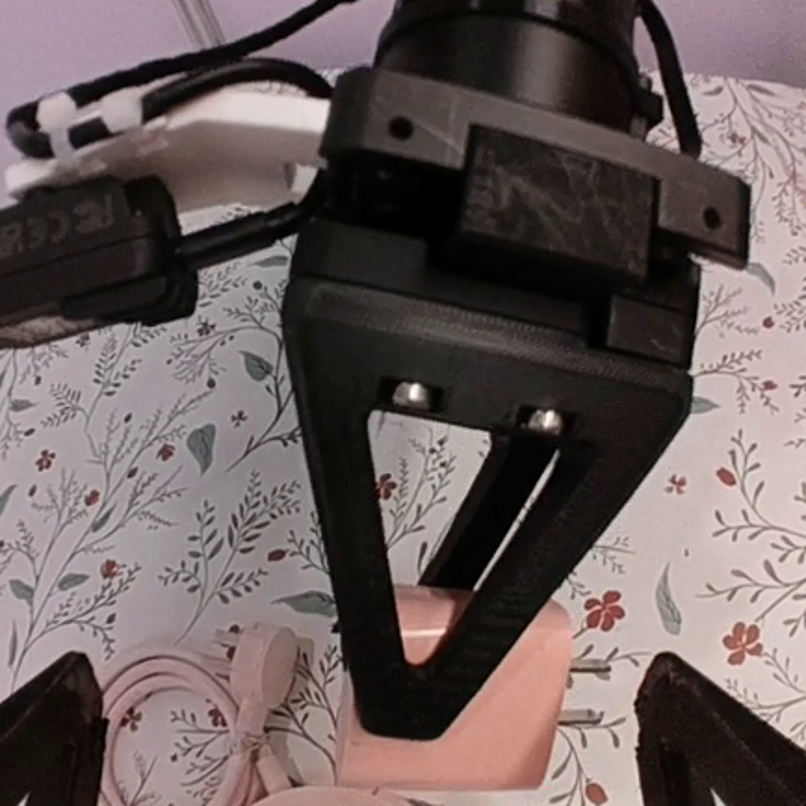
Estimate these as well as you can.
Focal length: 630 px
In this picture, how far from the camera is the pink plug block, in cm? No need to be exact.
Roughly 11 cm.
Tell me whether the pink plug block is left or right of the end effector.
Easy: right.
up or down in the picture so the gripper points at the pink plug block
Nudge it down.
